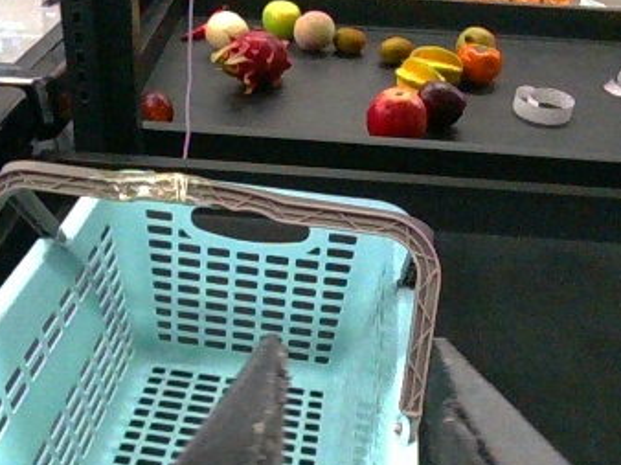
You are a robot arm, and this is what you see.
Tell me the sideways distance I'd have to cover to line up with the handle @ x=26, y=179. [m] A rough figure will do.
left by 0.16 metres
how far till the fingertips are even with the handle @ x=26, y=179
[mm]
315 millimetres
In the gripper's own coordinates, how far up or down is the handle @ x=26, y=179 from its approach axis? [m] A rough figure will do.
down by 0.13 metres
